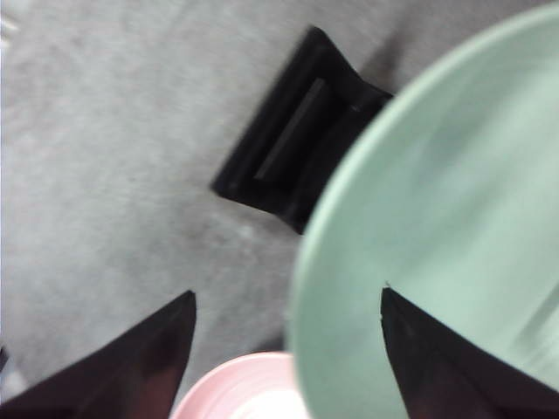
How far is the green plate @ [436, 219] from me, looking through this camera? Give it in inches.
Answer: 6.3 inches
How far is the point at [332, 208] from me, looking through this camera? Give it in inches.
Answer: 4.8 inches
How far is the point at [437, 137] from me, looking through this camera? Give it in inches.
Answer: 5.3 inches
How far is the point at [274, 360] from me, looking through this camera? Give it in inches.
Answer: 10.6 inches
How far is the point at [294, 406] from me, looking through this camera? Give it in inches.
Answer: 11.1 inches
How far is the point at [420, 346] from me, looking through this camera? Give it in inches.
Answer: 3.6 inches
